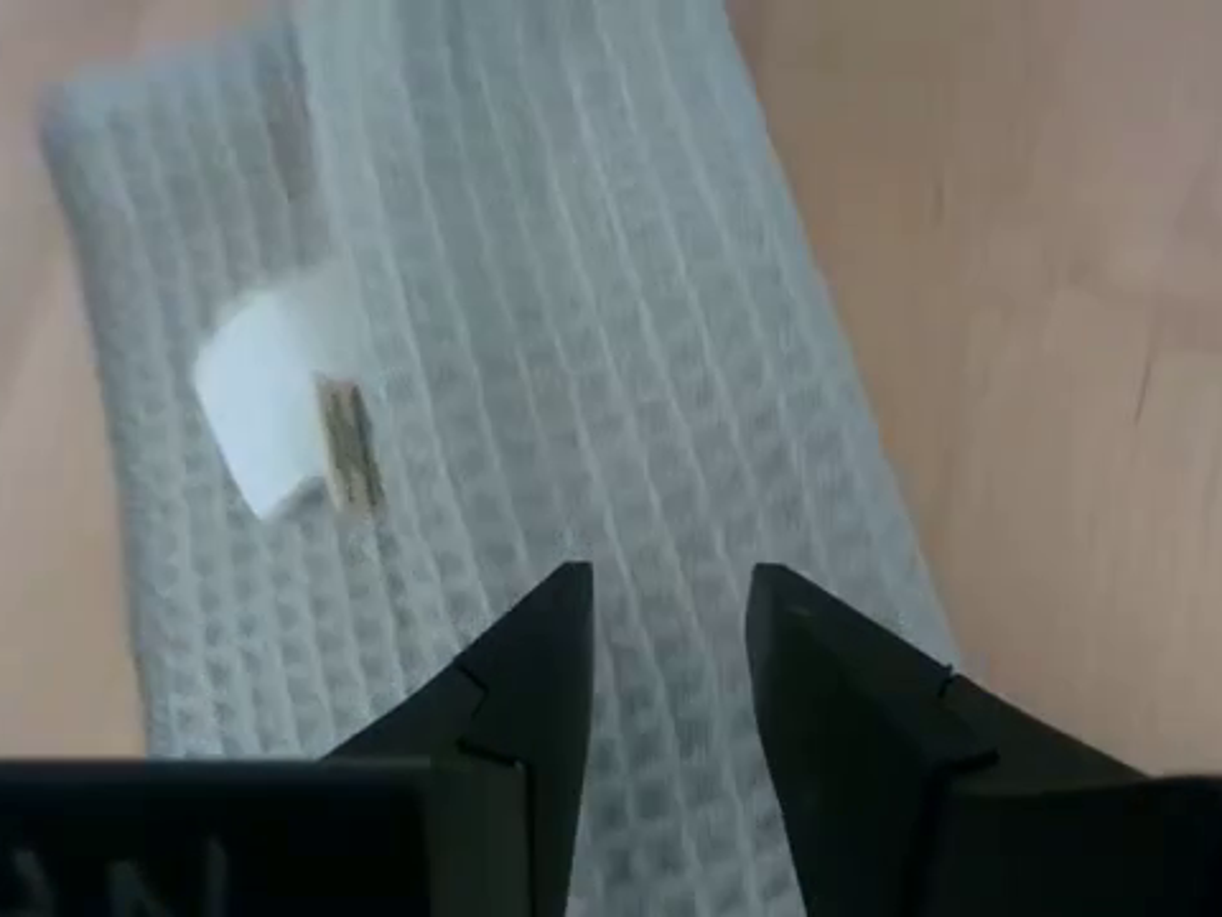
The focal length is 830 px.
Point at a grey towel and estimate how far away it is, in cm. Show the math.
Location: (500, 149)
Edge pixels: (126, 531), (864, 402)
Size in the image = √((864 − 126)² + (531 − 402)²) = 749 px
Real size ≈ 14.0 cm
Depth = focal length × real size / size in the image = 830 × 14.0 / 749 = 15.5 cm
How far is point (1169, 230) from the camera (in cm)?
13.5
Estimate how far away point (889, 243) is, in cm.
14.4
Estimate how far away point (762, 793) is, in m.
0.12
